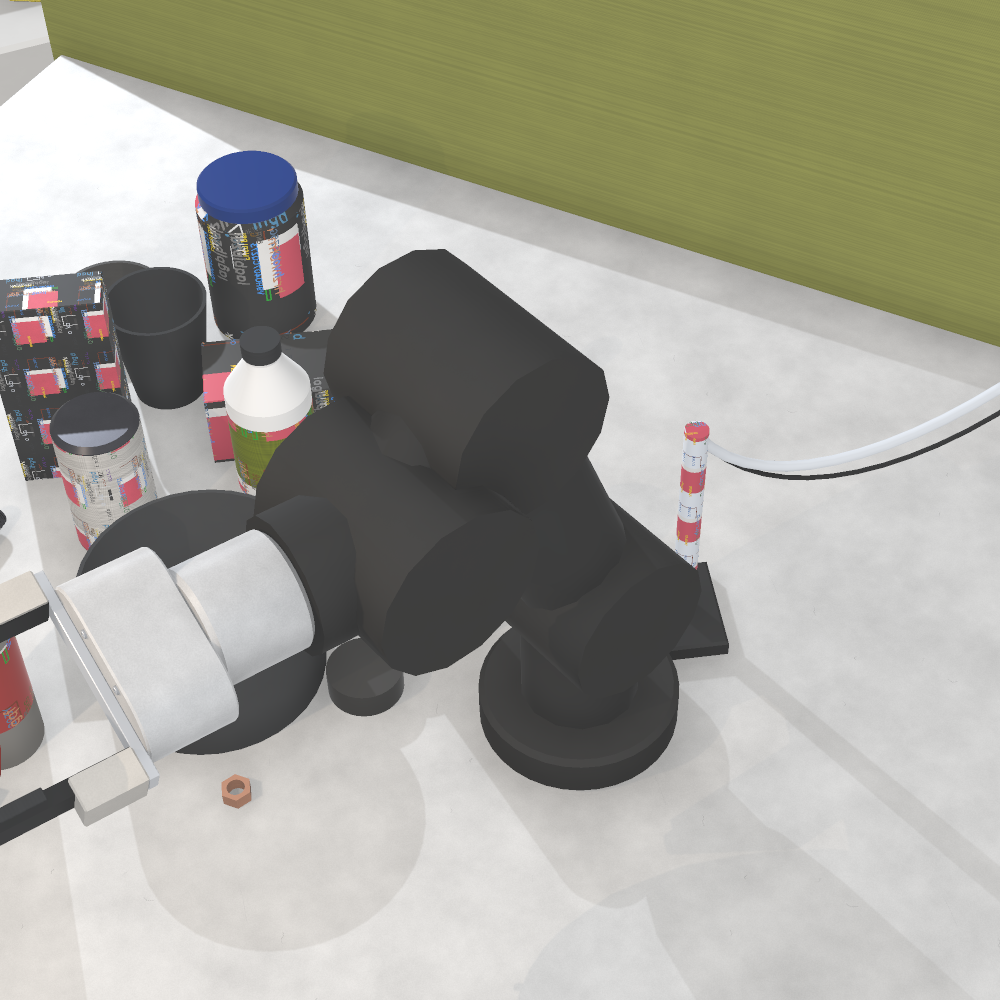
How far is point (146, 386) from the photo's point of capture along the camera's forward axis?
1.541 meters

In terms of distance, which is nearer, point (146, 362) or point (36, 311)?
point (36, 311)

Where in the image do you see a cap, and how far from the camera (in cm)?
(362, 680), 133.8 cm

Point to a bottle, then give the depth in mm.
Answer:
[263,402], 1394 mm

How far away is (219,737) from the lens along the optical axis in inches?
51.55

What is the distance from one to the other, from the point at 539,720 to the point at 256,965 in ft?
0.823

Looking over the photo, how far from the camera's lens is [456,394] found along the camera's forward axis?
96.7cm

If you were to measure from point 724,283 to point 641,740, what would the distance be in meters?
0.528

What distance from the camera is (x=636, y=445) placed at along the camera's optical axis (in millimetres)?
1525

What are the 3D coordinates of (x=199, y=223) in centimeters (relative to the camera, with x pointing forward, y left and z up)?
(154.1, 24.6, 22.7)

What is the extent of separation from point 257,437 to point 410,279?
429 millimetres

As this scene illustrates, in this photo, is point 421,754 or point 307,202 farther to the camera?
point 307,202

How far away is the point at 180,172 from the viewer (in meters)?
1.783

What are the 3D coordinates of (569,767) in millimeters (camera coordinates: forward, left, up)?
(1274, -47, -181)

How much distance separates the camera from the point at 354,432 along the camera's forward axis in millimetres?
1005

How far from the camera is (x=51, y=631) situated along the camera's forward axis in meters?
1.402

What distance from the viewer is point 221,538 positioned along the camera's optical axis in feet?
4.594

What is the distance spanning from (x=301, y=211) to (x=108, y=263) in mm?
206

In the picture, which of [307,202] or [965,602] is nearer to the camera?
[965,602]
